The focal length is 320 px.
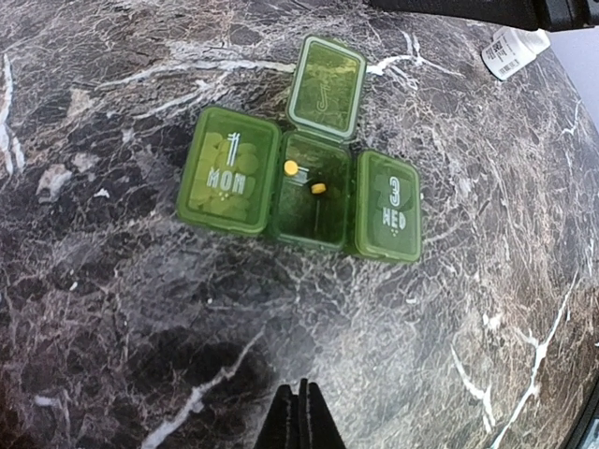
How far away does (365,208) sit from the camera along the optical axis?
0.107m

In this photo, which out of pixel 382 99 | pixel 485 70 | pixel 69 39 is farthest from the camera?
pixel 485 70

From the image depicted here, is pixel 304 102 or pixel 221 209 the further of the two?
pixel 304 102

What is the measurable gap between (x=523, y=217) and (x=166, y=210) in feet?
0.716

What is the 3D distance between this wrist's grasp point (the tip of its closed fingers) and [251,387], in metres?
0.023

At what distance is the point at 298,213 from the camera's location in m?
0.123

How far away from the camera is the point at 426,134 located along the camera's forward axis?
0.539 feet

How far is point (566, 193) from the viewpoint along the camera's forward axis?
22.1 centimetres

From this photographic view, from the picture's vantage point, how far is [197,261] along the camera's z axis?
0.111 m

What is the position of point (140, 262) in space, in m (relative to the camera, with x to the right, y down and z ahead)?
(-0.053, 0.013, 0.104)

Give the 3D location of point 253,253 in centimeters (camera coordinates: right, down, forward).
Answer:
(-1.4, 1.0, 11.8)

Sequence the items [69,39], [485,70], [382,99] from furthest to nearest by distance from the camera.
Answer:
[485,70], [382,99], [69,39]

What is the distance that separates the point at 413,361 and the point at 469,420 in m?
0.060

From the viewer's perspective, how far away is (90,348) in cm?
9.1

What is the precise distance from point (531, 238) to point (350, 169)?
162 mm

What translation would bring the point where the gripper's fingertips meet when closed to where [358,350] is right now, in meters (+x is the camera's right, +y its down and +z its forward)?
(0.025, -0.003, 0.030)

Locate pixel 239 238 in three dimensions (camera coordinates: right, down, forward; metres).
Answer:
(-0.019, 0.005, 0.118)

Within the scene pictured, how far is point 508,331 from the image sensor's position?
15.5 cm

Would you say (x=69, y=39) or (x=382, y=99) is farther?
(x=382, y=99)

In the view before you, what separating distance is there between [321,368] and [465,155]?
0.147 meters

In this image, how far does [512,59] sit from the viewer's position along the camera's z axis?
193 mm

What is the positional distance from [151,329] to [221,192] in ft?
0.177

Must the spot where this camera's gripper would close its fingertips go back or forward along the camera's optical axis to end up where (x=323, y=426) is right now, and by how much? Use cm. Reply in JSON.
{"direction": "back", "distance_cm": 2.6}

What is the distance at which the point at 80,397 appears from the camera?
85mm

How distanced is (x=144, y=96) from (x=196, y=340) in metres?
0.099

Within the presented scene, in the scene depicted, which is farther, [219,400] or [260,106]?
[260,106]

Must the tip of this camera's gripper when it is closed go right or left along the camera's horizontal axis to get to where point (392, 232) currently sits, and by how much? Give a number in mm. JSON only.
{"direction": "right", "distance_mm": 33}
